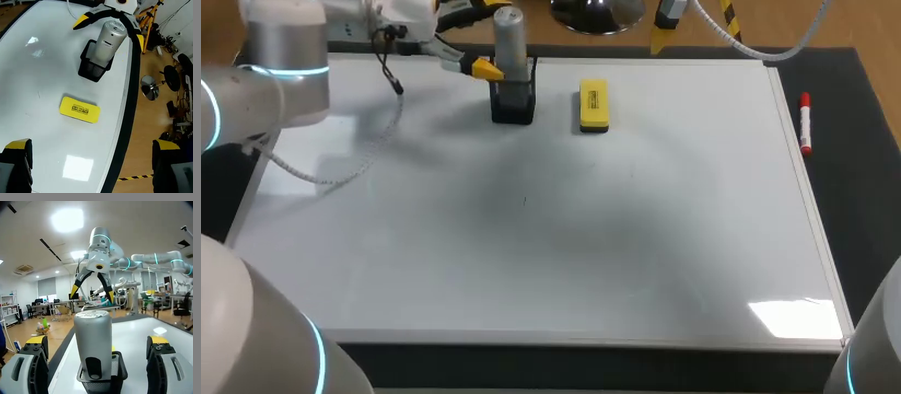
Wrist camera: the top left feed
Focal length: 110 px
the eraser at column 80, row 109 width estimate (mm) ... 48
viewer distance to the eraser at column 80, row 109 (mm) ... 287
